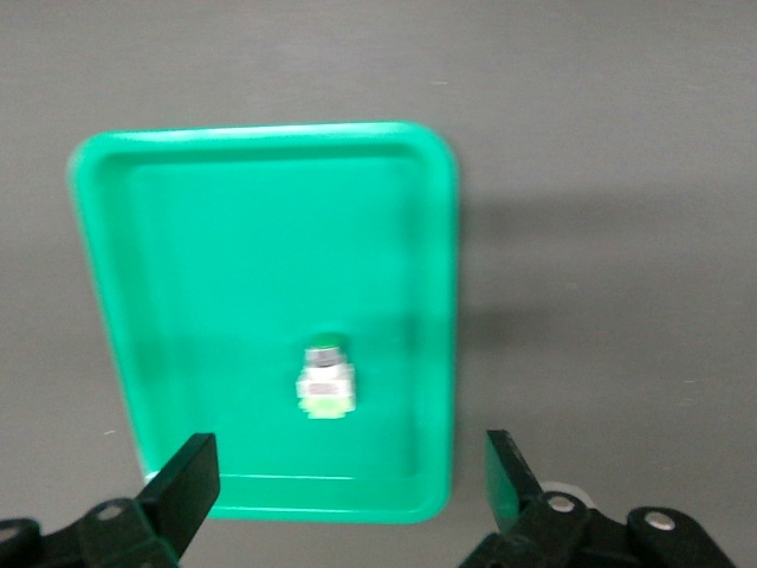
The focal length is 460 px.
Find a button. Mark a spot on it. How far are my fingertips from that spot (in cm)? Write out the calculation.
Where the fingertips would meet: at (353, 462), depth ≈ 16.4 cm
Button: at (325, 385), depth ≈ 35.6 cm
Forward = object depth − fingertip depth = 35.6 − 16.4 = 19.2 cm
Right of the fingertips ≈ -3.3 cm
Down from the fingertips ≈ 1.2 cm
Total distance = √(forward² + right² + down²) = √(19.2² + (-3.3)² + 1.2²) = 19.5 cm
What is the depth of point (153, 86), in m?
0.318
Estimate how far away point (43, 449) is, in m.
0.432
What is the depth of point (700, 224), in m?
0.326
